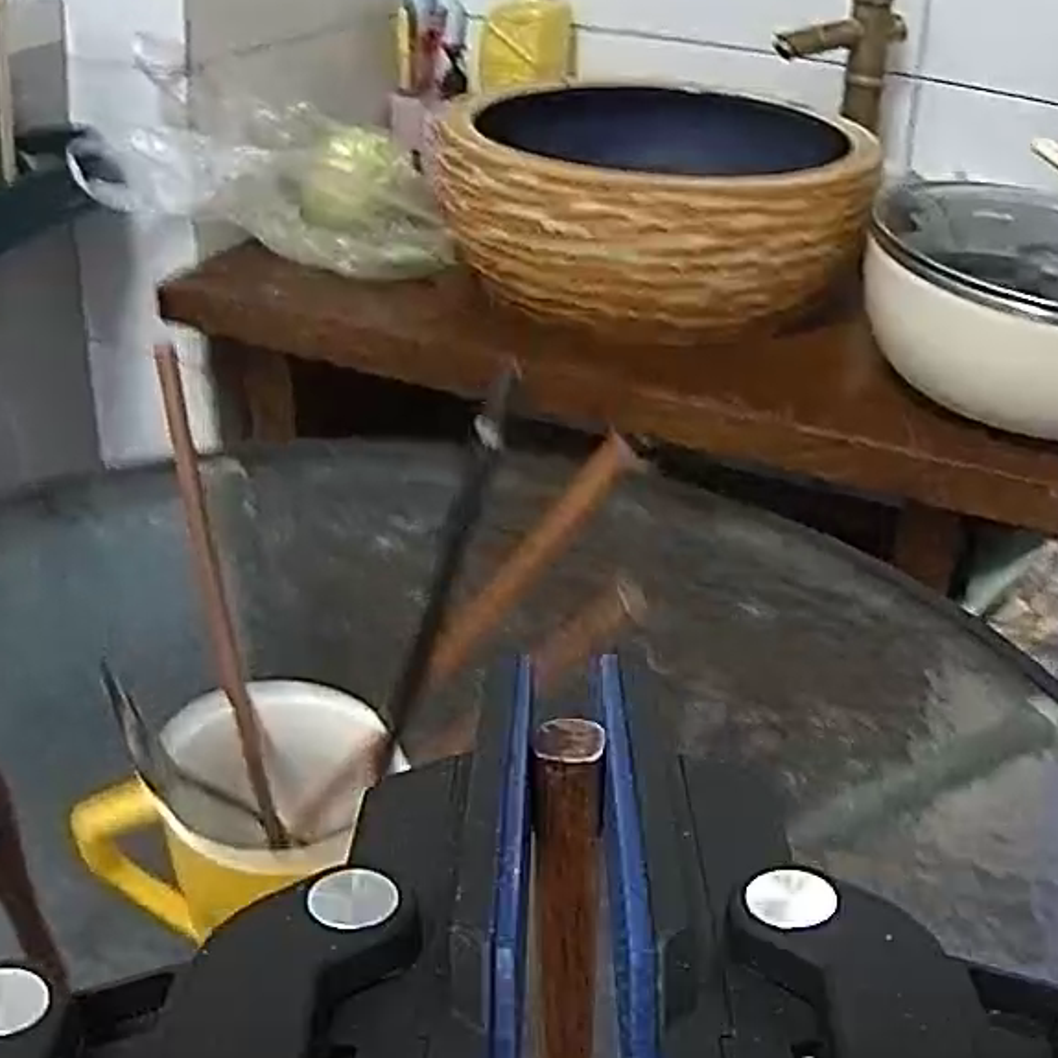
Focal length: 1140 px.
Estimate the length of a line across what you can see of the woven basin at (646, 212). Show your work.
True span: about 34.6 cm
Edges: (445, 212), (869, 212)
Apparent span = 869 - 445 = 424 px
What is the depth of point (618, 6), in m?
1.21
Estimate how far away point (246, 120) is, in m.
0.99
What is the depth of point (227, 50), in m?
1.01
